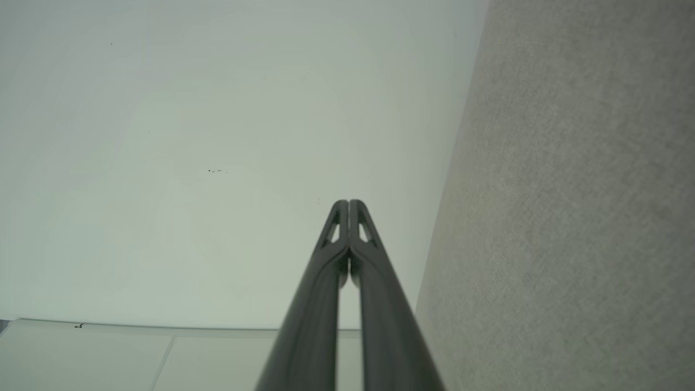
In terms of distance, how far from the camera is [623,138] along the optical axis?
0.425 feet

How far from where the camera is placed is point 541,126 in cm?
18.9

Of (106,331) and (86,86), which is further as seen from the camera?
(106,331)

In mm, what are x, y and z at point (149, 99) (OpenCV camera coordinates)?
(-409, -192, 539)

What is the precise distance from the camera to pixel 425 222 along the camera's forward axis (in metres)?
0.710

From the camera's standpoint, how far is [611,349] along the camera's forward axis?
134 millimetres

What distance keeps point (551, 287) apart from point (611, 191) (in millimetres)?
78

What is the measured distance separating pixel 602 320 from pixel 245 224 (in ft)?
2.268

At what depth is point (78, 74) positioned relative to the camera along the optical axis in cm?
50.7

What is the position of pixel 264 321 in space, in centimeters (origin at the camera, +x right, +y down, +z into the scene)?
(-27.0, 43.2, 87.4)

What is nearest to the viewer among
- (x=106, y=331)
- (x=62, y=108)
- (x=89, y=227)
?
(x=62, y=108)

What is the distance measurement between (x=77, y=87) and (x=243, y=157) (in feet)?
1.170

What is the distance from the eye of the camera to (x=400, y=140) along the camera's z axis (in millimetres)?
588

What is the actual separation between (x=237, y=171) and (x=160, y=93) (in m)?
0.217

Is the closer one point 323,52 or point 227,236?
point 323,52

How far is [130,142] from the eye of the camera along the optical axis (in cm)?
58.5

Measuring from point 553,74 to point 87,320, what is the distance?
142.3 centimetres

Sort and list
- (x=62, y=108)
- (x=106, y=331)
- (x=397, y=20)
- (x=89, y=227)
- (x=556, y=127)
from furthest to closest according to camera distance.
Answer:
(x=106, y=331) → (x=89, y=227) → (x=62, y=108) → (x=397, y=20) → (x=556, y=127)

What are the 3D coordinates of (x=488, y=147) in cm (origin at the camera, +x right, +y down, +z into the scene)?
(14.4, -4.4, 26.5)

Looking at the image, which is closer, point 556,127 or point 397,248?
point 556,127

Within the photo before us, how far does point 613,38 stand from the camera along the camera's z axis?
132 mm

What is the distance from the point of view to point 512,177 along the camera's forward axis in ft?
0.730

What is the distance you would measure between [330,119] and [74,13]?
512 mm
